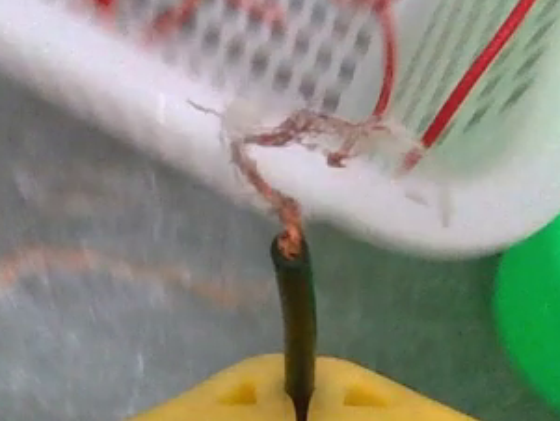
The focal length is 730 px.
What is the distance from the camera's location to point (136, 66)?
0.13 metres

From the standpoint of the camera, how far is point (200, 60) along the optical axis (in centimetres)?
24.6

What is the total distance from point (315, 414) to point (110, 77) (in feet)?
0.24

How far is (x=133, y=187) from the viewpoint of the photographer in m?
0.23

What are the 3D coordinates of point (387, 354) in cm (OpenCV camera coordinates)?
(3.4, 4.4, 23.1)

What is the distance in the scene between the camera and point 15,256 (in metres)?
0.22

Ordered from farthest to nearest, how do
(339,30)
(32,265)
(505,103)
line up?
(339,30) > (32,265) > (505,103)

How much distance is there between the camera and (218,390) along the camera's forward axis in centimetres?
8.4

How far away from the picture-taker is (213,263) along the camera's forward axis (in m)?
0.23

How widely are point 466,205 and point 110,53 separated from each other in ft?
0.23

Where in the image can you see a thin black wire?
(296, 308)

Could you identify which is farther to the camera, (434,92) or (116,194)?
(116,194)

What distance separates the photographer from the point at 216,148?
0.422 ft

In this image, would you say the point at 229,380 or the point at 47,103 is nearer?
the point at 229,380

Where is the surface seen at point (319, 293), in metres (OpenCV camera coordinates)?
(0.012, 0.025, 0.234)

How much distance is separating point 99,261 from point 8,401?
4.4 cm

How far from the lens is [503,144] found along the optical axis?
14.2 centimetres

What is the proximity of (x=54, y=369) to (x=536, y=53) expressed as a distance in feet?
0.50
